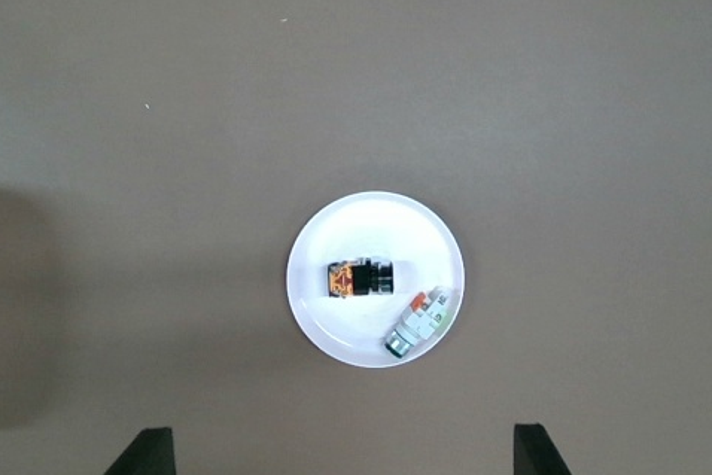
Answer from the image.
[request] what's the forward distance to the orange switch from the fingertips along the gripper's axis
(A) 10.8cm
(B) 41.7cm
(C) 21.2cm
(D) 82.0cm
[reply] B
